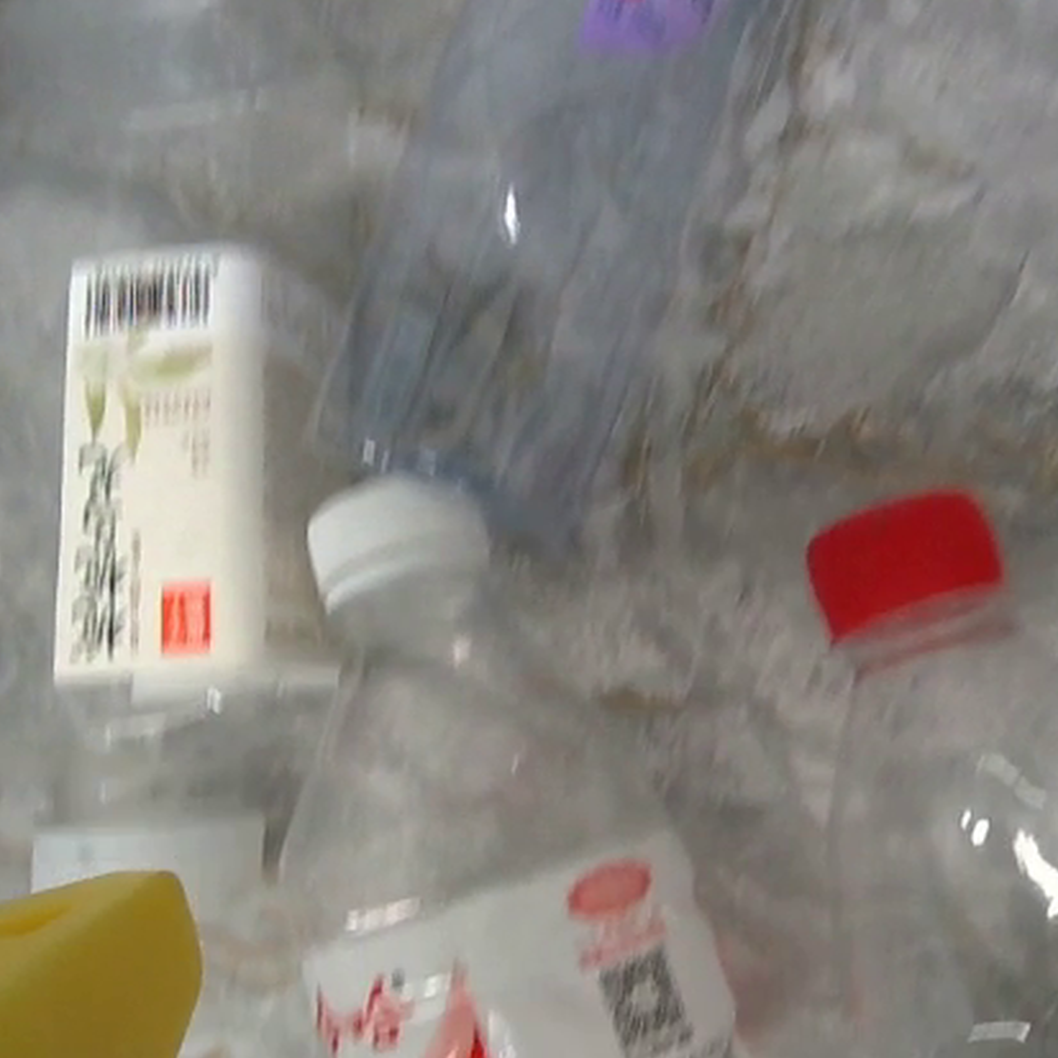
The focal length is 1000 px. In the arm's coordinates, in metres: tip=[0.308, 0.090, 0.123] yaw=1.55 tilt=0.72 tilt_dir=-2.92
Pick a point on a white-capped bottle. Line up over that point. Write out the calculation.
White-capped bottle: pixel (490, 944)
Going straight down, the gripper lands at: (792, 847)
Error right in the picture ≈ -0.037 m
Error up in the picture ≈ -0.010 m
Picture right, in the arm's axes = (cos(yaw), sin(yaw)) = (cos(1.55), sin(1.55)) = (0.021, 1.000)
Picture up, in the arm's axes = (-sin(yaw), cos(yaw)) = (-1.000, 0.021)
Move = error right × picture right + error up × picture up = -0.037 × (0.021, 1.000) + (-0.010) × (-1.000, 0.021) = (0.009, -0.037) m
Target = tip + move = (0.308, 0.090) + (0.009, -0.037) = (0.317, 0.053) m
Distance to move = √(0.009² + (-0.037)²) = 0.038 m
Lined up before moving (within 0.02 m)? 0.038 ≥ 0.02, so no
